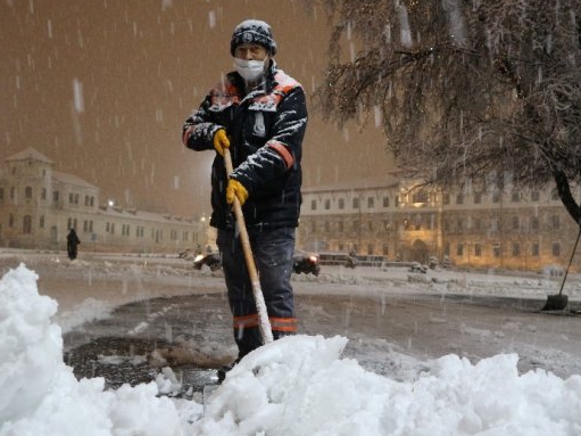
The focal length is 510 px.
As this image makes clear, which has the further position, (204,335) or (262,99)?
(204,335)

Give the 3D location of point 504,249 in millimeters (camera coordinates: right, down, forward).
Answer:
(27631, 4143, 67369)

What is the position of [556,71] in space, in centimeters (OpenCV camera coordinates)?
(395, -218, 779)

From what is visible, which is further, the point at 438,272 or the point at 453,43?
the point at 438,272

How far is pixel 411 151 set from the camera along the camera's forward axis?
1009 centimetres

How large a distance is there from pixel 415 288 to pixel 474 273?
21.9 m

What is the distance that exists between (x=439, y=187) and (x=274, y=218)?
728 centimetres

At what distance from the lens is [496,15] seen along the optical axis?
7.36 meters

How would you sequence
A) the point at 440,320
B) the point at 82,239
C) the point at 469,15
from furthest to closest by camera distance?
the point at 82,239
the point at 469,15
the point at 440,320

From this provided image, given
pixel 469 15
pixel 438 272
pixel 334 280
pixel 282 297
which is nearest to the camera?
pixel 282 297

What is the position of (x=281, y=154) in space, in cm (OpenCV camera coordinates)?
(-6, -40, 321)

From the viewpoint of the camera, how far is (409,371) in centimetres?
341

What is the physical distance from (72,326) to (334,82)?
6.87 metres

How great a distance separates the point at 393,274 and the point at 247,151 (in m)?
22.1

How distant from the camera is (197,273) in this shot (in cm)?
1809

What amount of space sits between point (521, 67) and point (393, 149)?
9.67 feet

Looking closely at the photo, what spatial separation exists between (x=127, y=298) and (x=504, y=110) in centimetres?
698

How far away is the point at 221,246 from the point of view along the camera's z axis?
3.52 meters

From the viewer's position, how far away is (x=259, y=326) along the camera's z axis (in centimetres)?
319

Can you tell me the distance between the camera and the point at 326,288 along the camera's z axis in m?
13.4

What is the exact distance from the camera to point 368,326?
5.96 m

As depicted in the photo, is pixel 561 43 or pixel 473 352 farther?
pixel 561 43

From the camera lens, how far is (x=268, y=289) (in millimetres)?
3247
